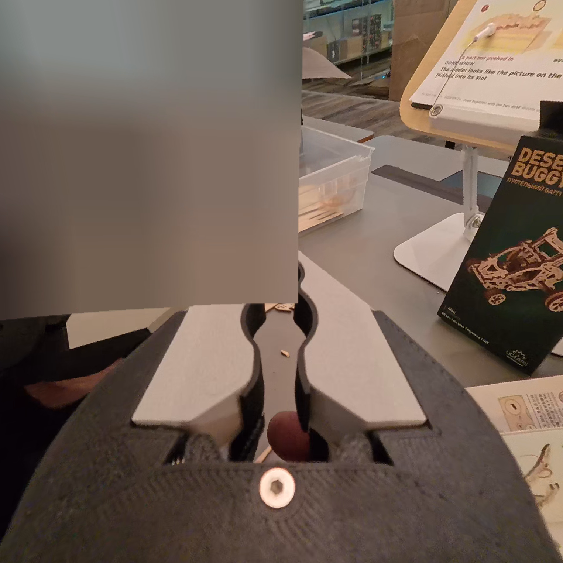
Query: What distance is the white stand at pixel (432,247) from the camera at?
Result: ~16.2 in
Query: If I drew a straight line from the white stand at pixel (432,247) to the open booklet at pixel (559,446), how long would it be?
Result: ~11.3 in
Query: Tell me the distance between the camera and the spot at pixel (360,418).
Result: ~2.5 in
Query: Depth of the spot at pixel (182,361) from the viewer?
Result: ~3.0 in
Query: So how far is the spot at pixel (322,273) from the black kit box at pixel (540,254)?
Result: ~8.6 in
